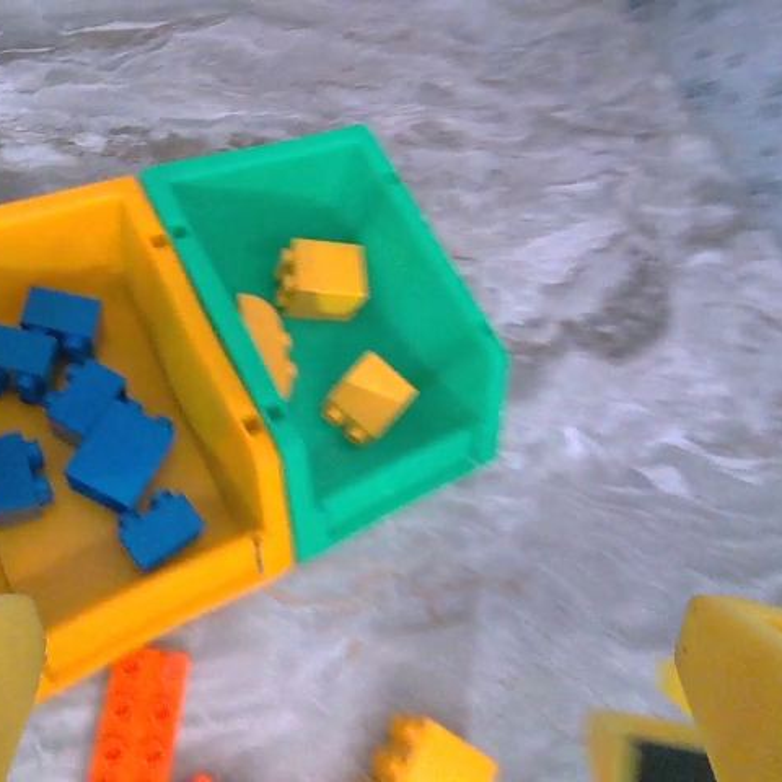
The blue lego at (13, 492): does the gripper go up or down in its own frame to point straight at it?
down
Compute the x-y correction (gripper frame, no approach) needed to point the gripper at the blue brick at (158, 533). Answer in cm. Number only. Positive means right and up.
-8.3, -9.7
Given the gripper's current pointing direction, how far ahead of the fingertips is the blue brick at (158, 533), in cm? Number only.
14.6
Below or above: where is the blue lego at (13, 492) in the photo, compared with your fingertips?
above
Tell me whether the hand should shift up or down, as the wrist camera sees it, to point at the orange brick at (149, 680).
down
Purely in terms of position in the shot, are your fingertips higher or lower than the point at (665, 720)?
higher
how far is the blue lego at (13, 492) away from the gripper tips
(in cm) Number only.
21.2
